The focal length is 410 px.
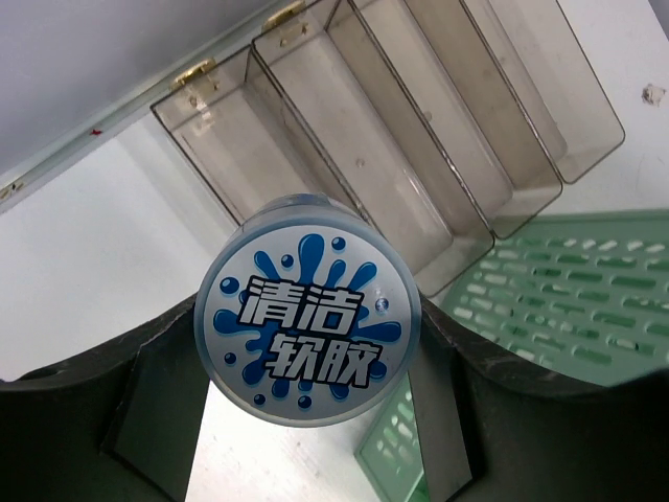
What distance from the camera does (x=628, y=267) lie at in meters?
0.237

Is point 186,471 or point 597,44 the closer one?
point 186,471

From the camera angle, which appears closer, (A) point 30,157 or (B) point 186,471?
(B) point 186,471

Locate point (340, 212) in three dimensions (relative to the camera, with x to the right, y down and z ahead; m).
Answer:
(0.004, -0.012, 0.113)

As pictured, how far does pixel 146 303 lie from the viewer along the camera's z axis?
0.324 m

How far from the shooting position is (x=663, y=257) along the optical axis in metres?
0.222

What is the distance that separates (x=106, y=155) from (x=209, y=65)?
0.106 meters

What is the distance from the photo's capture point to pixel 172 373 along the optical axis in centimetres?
10.0

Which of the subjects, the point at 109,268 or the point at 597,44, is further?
the point at 597,44

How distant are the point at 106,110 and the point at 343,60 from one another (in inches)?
7.66

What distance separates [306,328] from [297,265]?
1.8 centimetres

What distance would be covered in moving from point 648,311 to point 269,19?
30.3 centimetres

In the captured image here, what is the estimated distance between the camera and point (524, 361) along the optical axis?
0.280 ft

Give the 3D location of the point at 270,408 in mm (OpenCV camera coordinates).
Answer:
(-16, 45, 119)

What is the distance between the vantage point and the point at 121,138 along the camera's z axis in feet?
1.032

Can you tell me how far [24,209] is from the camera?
0.988ft

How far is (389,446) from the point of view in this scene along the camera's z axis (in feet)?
1.105

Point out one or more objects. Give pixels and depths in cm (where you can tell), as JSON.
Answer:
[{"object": "round jar", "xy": [309, 314], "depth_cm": 11.3}, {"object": "clear compartment tray", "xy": [418, 156]}]
